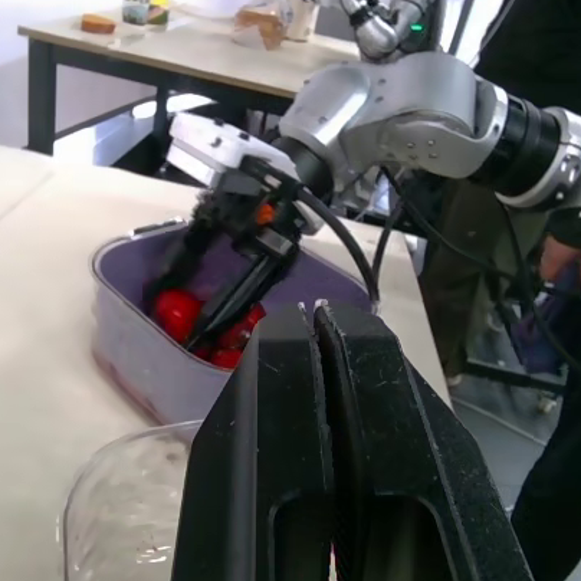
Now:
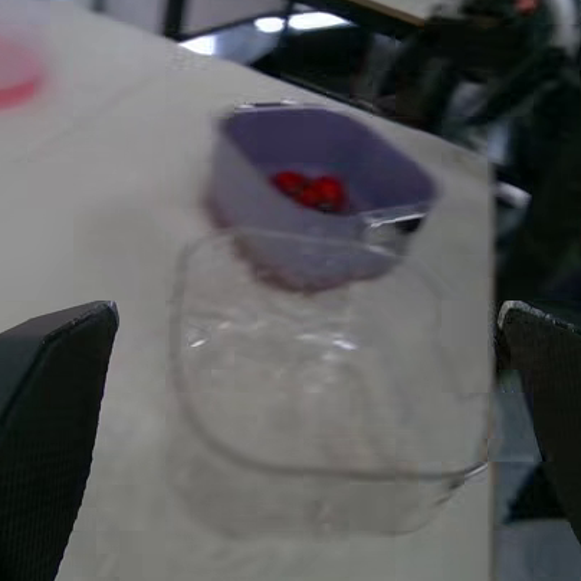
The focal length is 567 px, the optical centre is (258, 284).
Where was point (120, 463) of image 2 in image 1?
out of view
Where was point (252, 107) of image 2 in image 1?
[133, 234]
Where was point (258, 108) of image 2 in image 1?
[140, 235]
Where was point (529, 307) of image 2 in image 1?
on the gripper
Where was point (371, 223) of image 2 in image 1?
hidden
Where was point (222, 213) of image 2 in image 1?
[118, 375]
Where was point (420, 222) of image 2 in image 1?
hidden
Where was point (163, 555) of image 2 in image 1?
out of view
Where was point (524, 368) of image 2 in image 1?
on the gripper
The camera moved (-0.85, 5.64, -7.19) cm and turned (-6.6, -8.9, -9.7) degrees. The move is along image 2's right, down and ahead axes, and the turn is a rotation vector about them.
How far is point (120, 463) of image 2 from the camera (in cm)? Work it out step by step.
Same point in image 1: out of view, so can't triangulate
Estimated depth ≈ 26.7 cm
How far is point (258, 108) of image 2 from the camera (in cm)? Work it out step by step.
Same point in image 1: (140, 235)
Lens distortion: small
Corrected for the turn = (140, 235) rotated by (6.6, 8.9, 9.7) degrees = (243, 158)
Disparity in y = 158 - 108 = 50 px
Pixels from centre = 158 - 284 = -126 px
Depth = (focal length · move down - pixels from centre · move ahead) / disparity = (567 · 5.64 - (-126) · (-7.19)) / 50 = (3197.88 - 905.94) / 50 = 2291.94 / 50 = 45.8 cm
